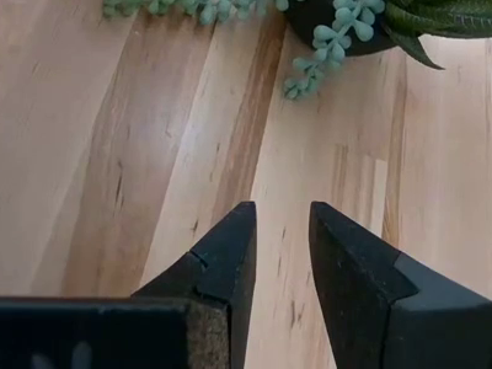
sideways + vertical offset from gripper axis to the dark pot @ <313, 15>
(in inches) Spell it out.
right: one inch, up: two inches

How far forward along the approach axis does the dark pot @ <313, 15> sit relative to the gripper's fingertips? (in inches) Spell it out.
five inches

